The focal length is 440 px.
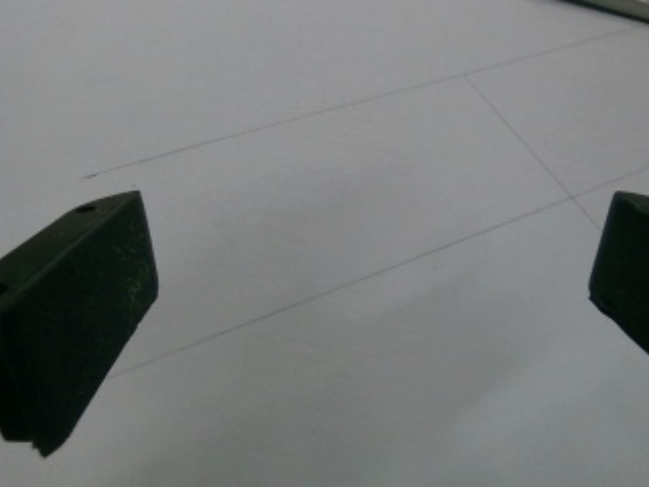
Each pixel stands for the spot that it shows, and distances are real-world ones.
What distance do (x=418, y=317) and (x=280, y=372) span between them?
5.4cm

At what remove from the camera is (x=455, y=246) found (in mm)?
179

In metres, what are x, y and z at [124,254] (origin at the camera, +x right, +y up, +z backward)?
(-0.036, -0.002, -0.080)

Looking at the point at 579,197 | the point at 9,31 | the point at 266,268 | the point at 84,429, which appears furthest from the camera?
the point at 9,31

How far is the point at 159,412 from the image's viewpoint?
0.142 metres

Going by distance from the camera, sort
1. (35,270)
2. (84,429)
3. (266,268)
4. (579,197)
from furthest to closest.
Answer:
(579,197) > (266,268) > (84,429) > (35,270)

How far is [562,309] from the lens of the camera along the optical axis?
0.164 meters

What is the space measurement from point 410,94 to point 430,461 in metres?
0.173

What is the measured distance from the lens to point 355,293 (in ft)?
0.546

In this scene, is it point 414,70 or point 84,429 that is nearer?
point 84,429

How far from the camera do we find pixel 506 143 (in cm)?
21.1

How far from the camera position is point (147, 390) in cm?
14.6

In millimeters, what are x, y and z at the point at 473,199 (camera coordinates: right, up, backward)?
(66, 19, -192)

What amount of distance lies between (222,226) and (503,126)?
0.146 meters

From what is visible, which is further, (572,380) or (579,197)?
(579,197)

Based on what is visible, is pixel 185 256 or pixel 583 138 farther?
pixel 583 138

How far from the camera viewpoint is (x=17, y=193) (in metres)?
0.188

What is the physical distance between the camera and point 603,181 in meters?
0.198

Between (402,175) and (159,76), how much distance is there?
0.137 m

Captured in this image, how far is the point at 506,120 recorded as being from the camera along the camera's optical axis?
0.716 ft

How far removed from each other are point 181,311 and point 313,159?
0.089 metres

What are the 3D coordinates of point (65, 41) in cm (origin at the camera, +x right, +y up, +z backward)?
(-13.9, 10.9, -24.1)

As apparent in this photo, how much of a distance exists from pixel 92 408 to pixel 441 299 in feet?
0.411
